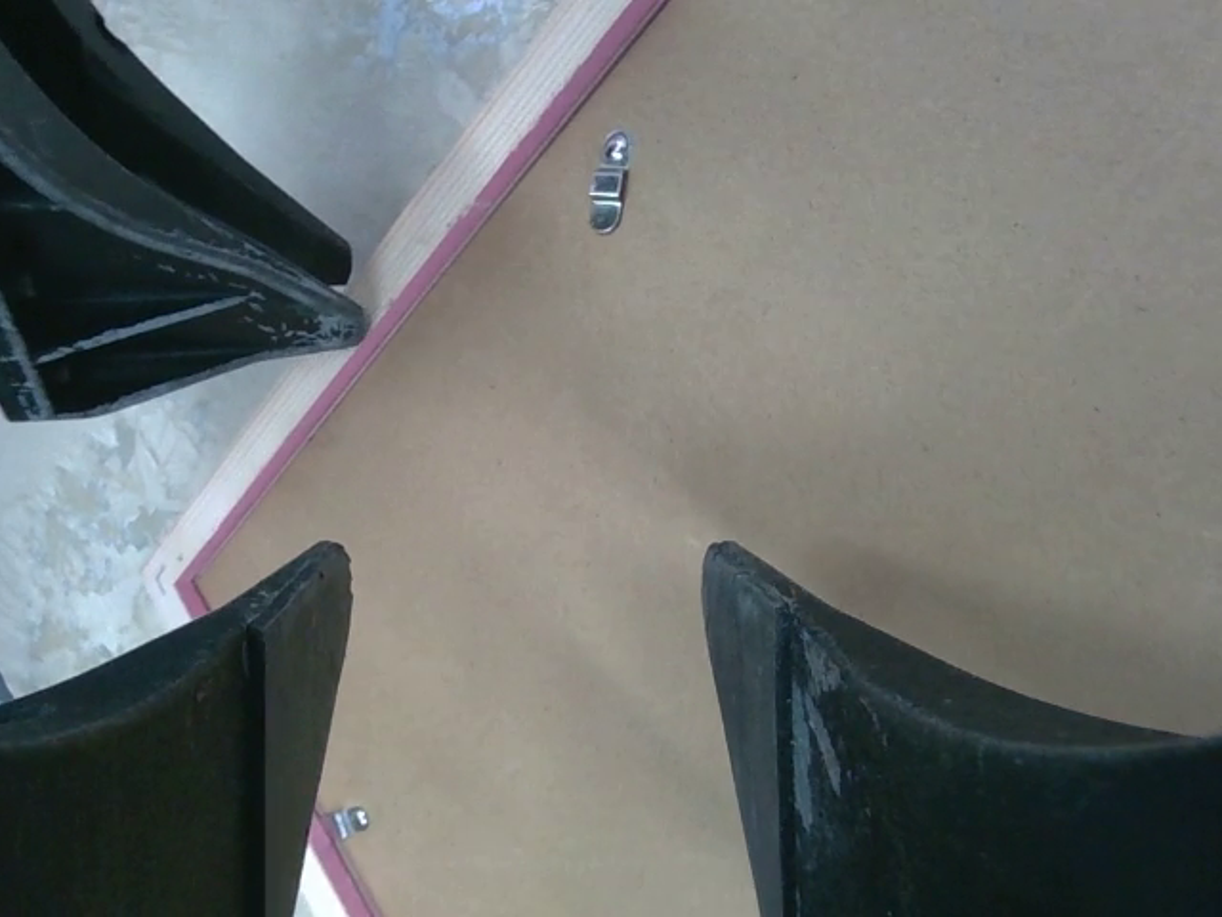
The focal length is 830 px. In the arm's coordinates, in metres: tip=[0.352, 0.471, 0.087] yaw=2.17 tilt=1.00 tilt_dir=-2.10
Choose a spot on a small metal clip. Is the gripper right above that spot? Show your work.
Small metal clip: at (606, 195)
Going straight down, the gripper lands at: (671, 528)
Gap right in the picture ≈ -0.013 m
Gap up in the picture ≈ 0.080 m
Picture right, in the arm's axes = (cos(yaw), sin(yaw)) = (cos(2.17), sin(2.17)) = (-0.564, 0.826)
Picture up, in the arm's axes = (-sin(yaw), cos(yaw)) = (-0.826, -0.564)
Move = gap right × picture right + gap up × picture up = -0.013 × (-0.564, 0.826) + 0.080 × (-0.826, -0.564) = (-0.059, -0.056) m
New position = tip + move = (0.352, 0.471) + (-0.059, -0.056) = (0.293, 0.415) m
Distance to move = √((-0.059)² + (-0.056)²) = 0.081 m
Lined up (within 0.02 m)? 0.081 ≥ 0.02, so no
